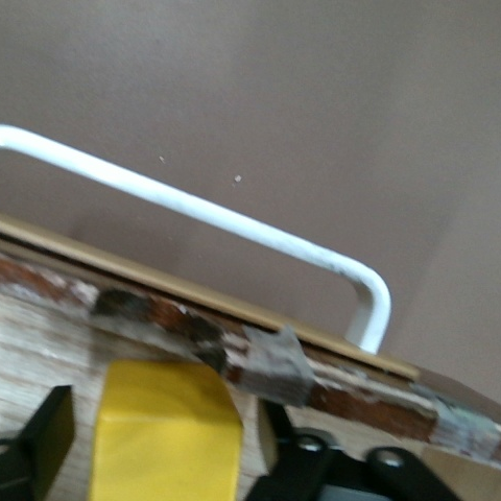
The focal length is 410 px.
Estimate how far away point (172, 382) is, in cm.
14.5
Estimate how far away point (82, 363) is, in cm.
16.6
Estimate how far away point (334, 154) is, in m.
0.285
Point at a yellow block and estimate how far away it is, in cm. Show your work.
Position in the image: (169, 427)
Endpoints: (96, 429), (241, 435)
Size in pixels = √((241 - 96)² + (435 - 429)²) = 145 px
Actual size ≈ 4.3 cm
Depth = focal length × actual size / size in pixels = 410 × 4.3 / 145 = 12.2 cm
